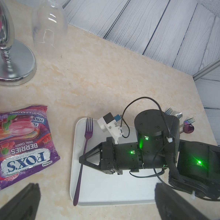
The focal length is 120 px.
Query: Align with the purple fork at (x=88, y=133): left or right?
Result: left
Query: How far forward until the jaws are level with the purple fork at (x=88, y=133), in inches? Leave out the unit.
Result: 9.4
